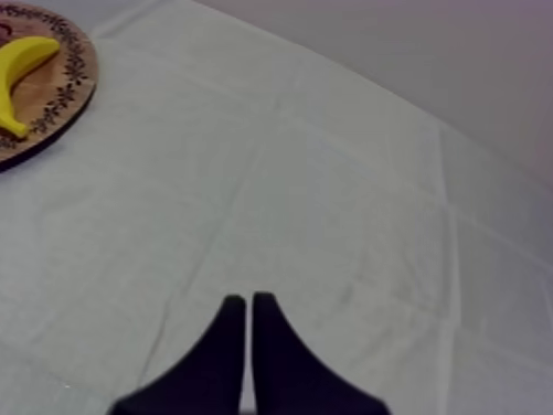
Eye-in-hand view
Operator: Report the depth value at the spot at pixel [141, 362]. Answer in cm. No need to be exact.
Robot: 24 cm
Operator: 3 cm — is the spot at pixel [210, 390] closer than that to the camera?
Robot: Nope
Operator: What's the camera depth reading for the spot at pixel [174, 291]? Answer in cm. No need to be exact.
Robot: 29 cm
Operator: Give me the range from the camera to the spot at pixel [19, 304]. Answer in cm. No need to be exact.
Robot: 25 cm
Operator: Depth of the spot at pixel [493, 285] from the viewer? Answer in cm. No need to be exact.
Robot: 38 cm
